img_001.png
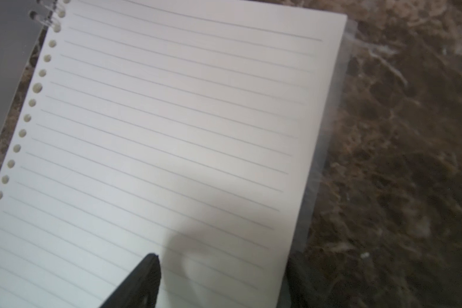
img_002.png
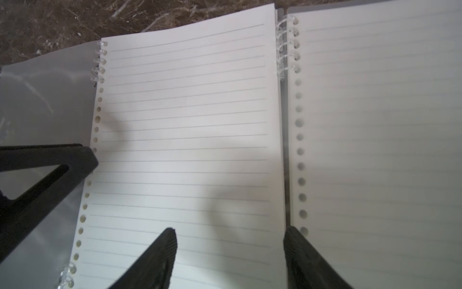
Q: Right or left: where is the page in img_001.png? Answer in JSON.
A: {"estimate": "left"}
